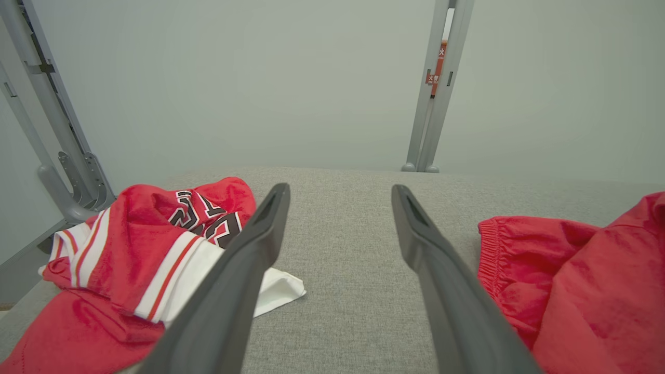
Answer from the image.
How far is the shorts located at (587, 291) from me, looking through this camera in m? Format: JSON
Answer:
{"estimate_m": 0.177}
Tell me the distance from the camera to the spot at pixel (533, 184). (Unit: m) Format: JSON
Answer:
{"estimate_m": 0.421}
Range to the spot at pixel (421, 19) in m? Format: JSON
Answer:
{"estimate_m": 0.567}
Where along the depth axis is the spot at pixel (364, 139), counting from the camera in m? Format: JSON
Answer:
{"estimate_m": 0.713}
